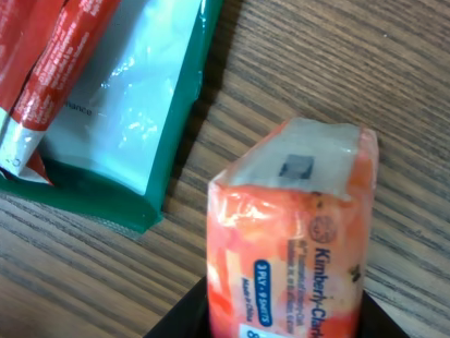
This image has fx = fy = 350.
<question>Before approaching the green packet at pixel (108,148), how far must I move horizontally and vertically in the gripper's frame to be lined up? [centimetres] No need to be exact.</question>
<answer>5 centimetres left, 3 centimetres up</answer>
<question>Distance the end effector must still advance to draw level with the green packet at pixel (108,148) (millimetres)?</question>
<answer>About 23 millimetres</answer>
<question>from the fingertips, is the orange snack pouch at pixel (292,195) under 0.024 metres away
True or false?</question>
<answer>False</answer>
